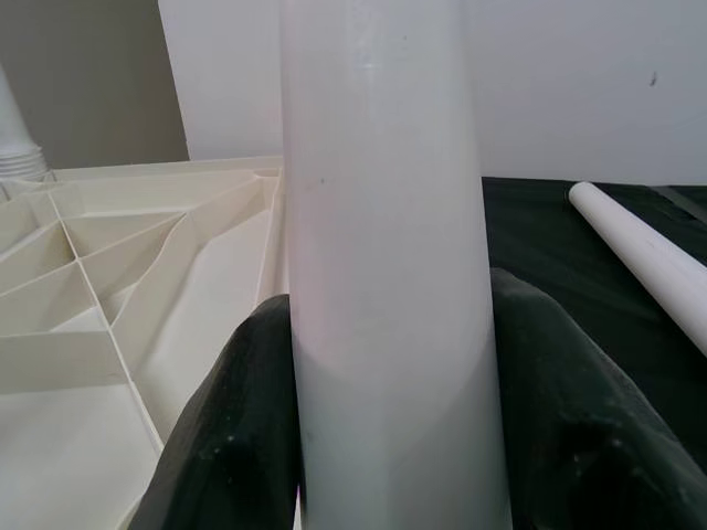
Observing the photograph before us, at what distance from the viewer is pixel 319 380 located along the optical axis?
6.6 cm

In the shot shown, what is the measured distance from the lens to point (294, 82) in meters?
0.071

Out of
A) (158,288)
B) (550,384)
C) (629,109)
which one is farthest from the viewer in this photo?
(629,109)

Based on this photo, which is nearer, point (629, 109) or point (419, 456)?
point (419, 456)

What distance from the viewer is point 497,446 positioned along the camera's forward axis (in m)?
0.067

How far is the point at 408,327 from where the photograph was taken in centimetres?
6.3

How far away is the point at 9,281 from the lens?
0.943ft

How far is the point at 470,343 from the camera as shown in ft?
0.215

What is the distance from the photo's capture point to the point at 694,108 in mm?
403

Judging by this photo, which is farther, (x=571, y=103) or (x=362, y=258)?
(x=571, y=103)

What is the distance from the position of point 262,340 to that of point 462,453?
34 millimetres

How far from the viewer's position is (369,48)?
6.5 centimetres

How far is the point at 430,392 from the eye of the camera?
0.063 m

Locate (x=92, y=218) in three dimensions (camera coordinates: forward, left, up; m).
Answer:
(0.346, 0.203, 0.034)

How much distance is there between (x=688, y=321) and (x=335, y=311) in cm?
26.6

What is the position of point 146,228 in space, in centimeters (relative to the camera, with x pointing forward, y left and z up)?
(33.4, 15.5, 2.5)

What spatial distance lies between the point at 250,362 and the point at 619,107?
0.470 meters

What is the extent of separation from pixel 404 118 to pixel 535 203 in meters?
0.402

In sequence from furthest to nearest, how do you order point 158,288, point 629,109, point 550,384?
point 629,109
point 158,288
point 550,384

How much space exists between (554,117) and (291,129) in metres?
0.431

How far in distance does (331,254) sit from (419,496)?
0.037 m

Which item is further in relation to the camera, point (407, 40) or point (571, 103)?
point (571, 103)

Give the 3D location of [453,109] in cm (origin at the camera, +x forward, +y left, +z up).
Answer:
(6.8, -1.5, 2.3)
